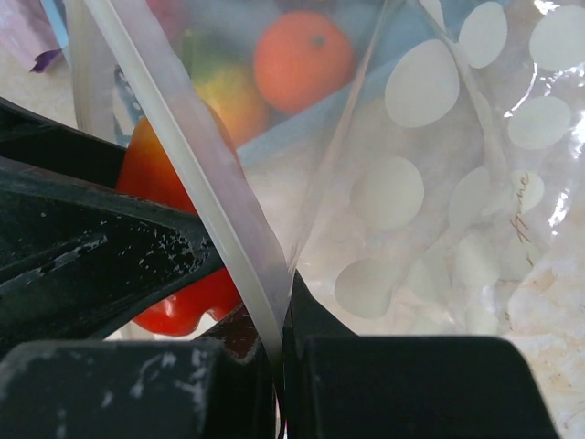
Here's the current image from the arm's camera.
estimated width of the orange toy fruit at pixel column 303, row 57 - 8.0 centimeters
the orange toy fruit at pixel column 303, row 57 depth (from camera) - 28.7 centimeters
